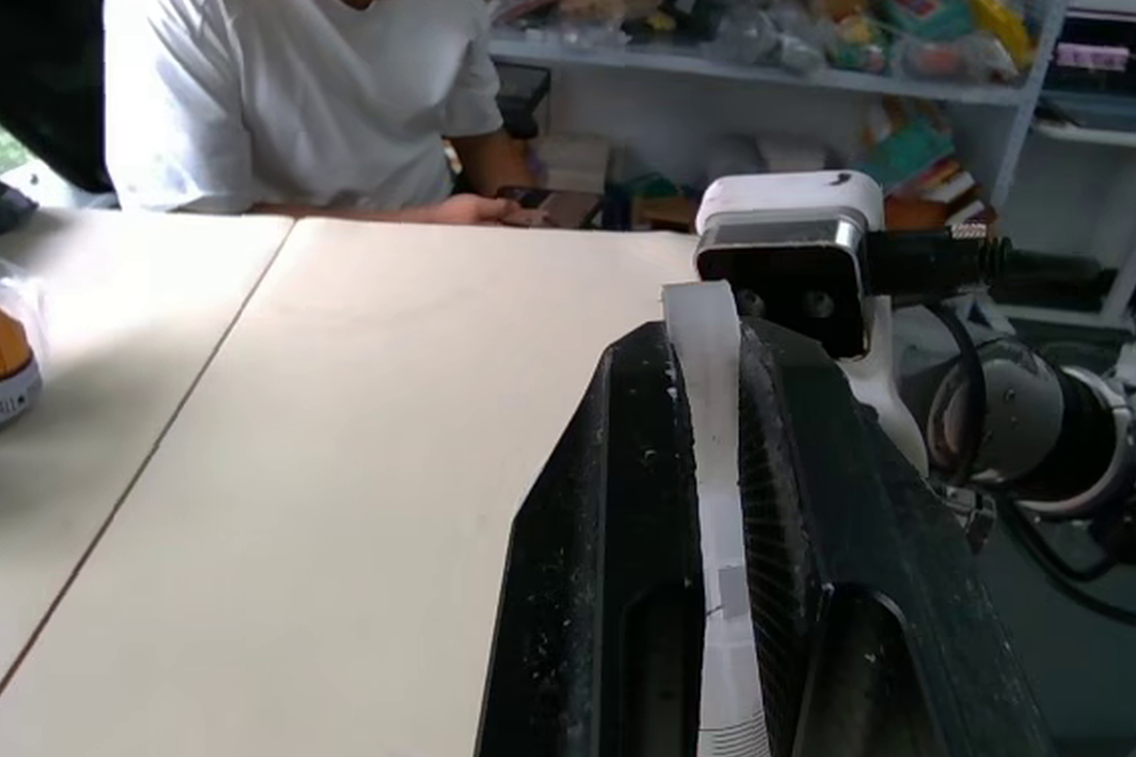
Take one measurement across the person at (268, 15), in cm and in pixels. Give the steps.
Actual size ≈ 42.1 cm
Edge pixels: (104, 15), (486, 15)
Size in the image = 486 - 104 = 382 px
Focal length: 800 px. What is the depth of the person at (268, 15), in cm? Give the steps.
Distance from the camera = focal length · actual size / size in the image = 800 · 42.1 / 382 = 88.2 cm
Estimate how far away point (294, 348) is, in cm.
52.5
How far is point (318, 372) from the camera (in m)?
0.506
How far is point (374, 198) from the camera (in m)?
0.975
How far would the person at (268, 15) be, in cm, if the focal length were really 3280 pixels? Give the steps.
Distance from the camera = focal length · actual size / size in the image = 3280 · 42.1 / 382 = 361.5 cm
